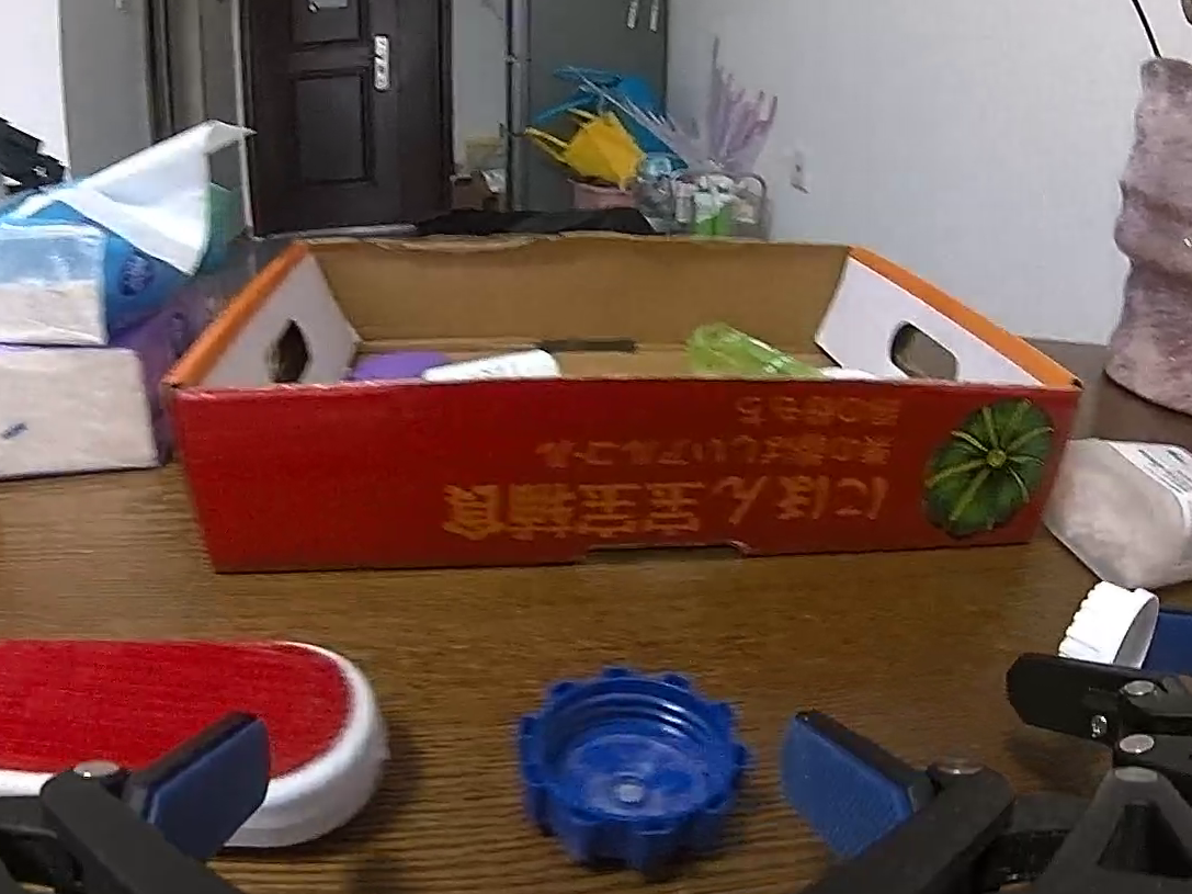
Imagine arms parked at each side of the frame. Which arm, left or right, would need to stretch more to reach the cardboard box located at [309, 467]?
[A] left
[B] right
B
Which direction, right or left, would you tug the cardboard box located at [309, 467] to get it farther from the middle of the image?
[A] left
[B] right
A
